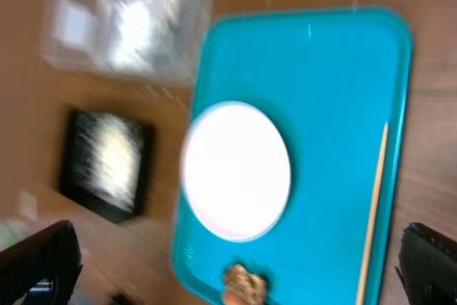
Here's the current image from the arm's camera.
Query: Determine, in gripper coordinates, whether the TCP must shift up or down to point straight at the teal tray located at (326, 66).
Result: Down.
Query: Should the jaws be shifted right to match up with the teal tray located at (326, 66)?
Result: Yes.
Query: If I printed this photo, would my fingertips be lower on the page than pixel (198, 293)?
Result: No.
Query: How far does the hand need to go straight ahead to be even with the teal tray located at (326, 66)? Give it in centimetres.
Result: 33.4 cm.
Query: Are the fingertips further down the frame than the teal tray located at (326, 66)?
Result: Yes.
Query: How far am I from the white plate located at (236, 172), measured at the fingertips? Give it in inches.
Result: 14.9 in.
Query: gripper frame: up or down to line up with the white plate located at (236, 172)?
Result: Down.
